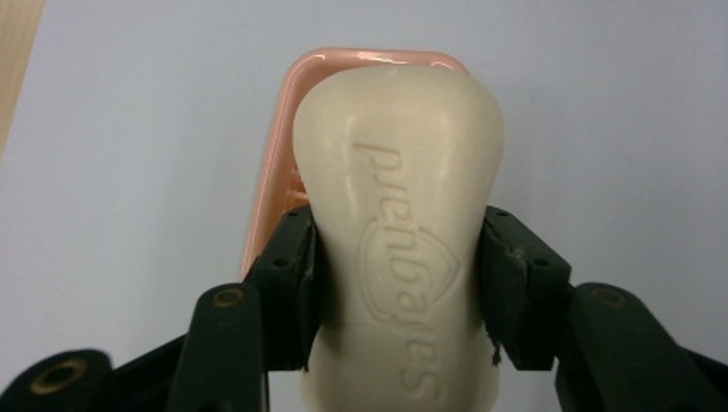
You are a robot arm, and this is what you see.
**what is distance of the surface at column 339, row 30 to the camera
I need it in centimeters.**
I'd estimate 20.6 cm.

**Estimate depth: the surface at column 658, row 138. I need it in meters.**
The camera is 0.164 m from the surface at column 658, row 138.

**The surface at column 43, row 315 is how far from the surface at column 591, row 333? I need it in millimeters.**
Roughly 276 mm.

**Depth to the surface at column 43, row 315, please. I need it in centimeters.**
21.5 cm.

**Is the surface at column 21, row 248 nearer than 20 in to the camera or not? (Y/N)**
Y

